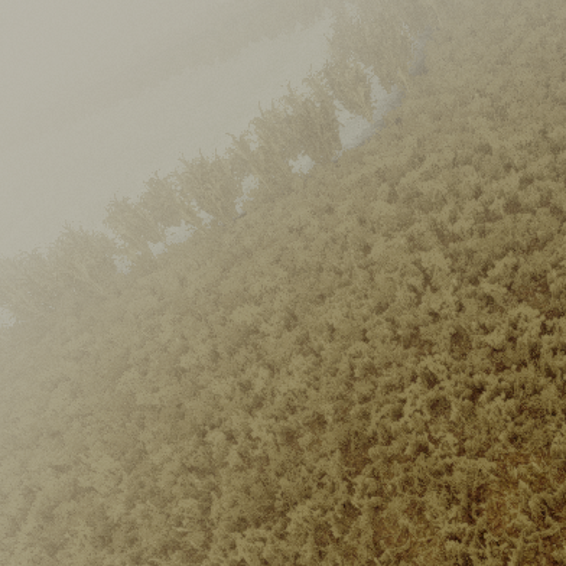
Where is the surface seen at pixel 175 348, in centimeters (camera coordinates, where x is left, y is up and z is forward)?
(268, -174, 1237)

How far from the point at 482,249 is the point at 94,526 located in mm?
9630

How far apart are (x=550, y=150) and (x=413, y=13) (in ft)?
40.2

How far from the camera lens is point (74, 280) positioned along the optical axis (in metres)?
16.4

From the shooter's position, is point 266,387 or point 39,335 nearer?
point 266,387

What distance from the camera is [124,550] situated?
8.79 metres

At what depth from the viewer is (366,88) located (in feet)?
51.6

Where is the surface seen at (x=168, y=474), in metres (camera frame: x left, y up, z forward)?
(2.25, -3.88, 9.49)

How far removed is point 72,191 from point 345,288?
89.2 feet

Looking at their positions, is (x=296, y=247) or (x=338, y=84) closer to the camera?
(x=296, y=247)

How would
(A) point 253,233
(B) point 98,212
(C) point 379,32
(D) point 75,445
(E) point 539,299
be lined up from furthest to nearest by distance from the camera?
(B) point 98,212 > (C) point 379,32 > (A) point 253,233 > (D) point 75,445 > (E) point 539,299

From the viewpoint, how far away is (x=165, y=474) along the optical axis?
907cm

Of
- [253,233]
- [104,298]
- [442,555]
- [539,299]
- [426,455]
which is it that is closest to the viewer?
[442,555]

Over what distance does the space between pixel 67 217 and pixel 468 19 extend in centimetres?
2342

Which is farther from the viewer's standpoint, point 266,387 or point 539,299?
point 266,387

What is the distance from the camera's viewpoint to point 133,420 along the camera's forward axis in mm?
11523

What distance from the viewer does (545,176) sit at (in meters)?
9.84

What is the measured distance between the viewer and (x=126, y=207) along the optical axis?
61.6ft

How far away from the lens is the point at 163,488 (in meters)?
9.08

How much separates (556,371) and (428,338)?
2275mm

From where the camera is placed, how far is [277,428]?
8.83 meters

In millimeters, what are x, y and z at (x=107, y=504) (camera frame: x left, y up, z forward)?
(3482, -4527, 9686)
